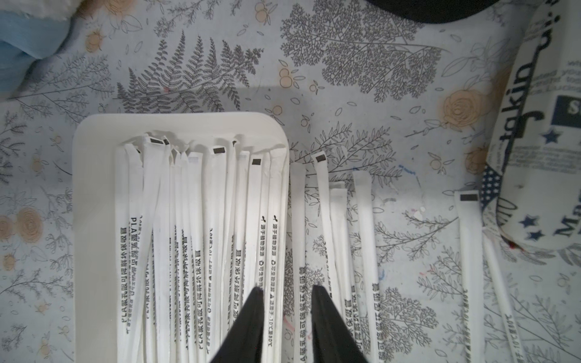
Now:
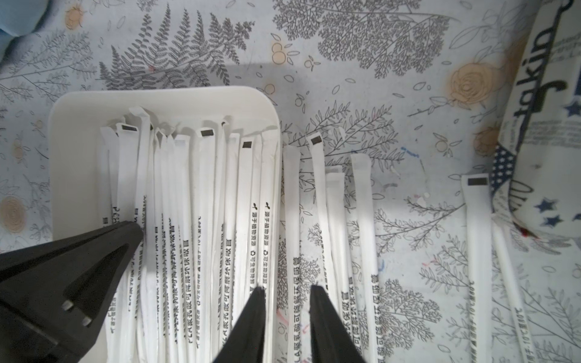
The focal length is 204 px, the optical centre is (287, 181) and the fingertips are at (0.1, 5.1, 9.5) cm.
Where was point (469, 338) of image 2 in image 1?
[464, 343]
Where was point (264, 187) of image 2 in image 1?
[272, 201]
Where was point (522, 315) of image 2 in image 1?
[512, 321]
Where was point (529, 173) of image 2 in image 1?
[513, 192]
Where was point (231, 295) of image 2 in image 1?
[240, 303]
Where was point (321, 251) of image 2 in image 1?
[326, 261]
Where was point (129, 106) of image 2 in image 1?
[149, 128]
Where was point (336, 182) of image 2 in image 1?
[339, 197]
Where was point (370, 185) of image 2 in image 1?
[371, 200]
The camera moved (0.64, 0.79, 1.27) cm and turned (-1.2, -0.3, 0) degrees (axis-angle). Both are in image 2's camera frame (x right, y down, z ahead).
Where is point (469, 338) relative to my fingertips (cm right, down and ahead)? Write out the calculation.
Match in image 1: (464, 343)
Lens distortion: small
With the camera's turn undone = (464, 343) rotated by (1.2, 0.3, 0) degrees = (463, 337)
Parallax in x = 463 − 469 = -6 px, too small to triangulate
Depth by eye ≈ 15.0 cm
Right of the camera ≈ 13.4 cm
Down from the camera ≈ 10.8 cm
From the fingertips = (right, down, depth) − fingertips = (13.4, 10.8, 15.0) − (0.1, 5.1, 9.5) = (13.3, 5.7, 5.5) cm
Would the fingertips close on that exact spot? no
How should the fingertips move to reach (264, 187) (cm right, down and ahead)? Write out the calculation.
Match in image 1: (272, 201)
Lens distortion: small, but non-square pixels can throw off triangulation
Depth by eye ≈ 16.4 cm
Right of the camera = (x − centre x) × depth / focal length = (264 − 287) × 16.4 / 204 = -1.8 cm
Down from the camera = (y − centre y) × depth / focal length = (187 − 181) × 16.4 / 204 = 0.5 cm
From the fingertips = (right, down, depth) − fingertips = (-1.8, 0.5, 16.4) − (0.1, 5.1, 9.5) = (-1.9, -4.6, 6.9) cm
Would the fingertips close on that exact spot? no
